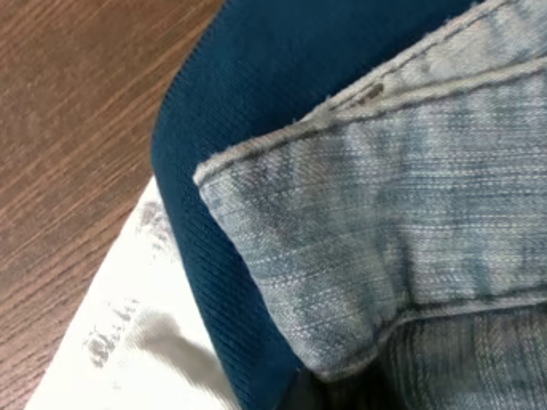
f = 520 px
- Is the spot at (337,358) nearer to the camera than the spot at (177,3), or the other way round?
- the spot at (337,358)
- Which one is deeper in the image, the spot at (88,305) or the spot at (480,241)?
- the spot at (88,305)
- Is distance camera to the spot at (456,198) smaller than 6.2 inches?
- yes
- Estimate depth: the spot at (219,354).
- roughly 4.5 inches
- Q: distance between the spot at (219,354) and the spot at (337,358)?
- roughly 1.2 inches
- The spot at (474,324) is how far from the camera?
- roughly 3.8 inches
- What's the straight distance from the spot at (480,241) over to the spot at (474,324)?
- roughly 0.6 inches
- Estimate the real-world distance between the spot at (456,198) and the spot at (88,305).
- roughly 3.8 inches
